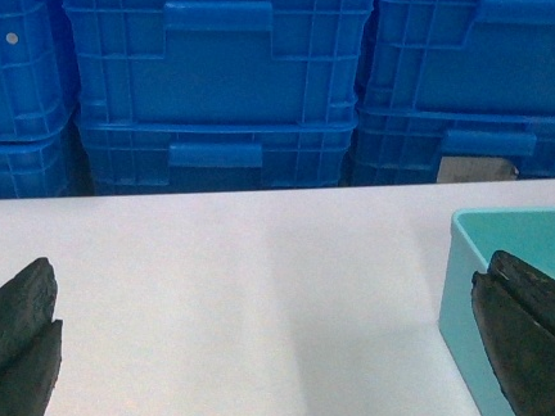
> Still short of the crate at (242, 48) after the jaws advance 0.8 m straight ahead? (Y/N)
N
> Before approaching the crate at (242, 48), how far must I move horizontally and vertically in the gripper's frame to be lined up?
right by 0.010 m, then down by 0.111 m
